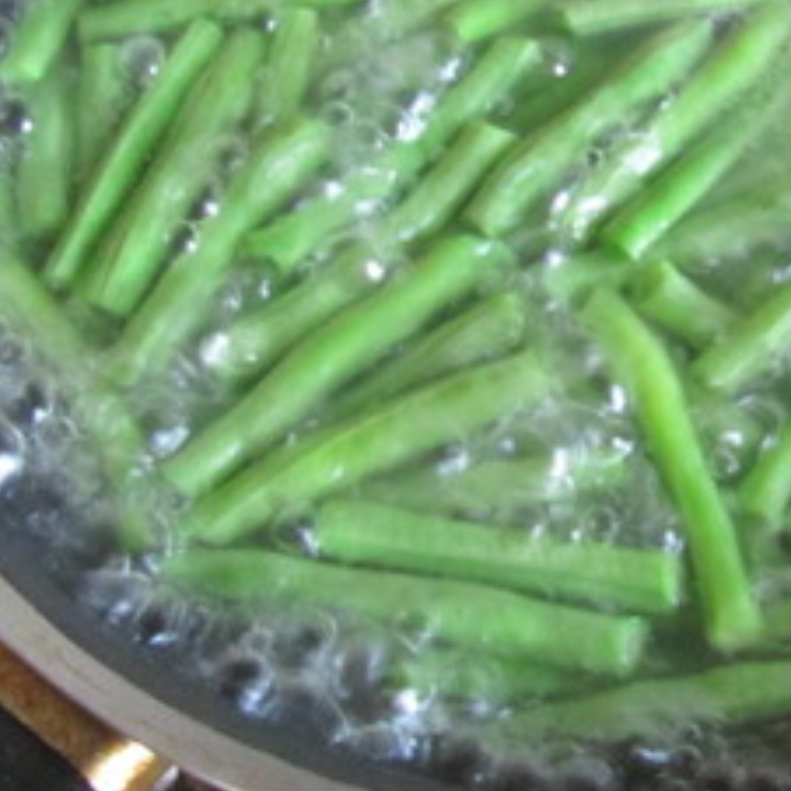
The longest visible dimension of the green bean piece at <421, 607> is 8 cm.
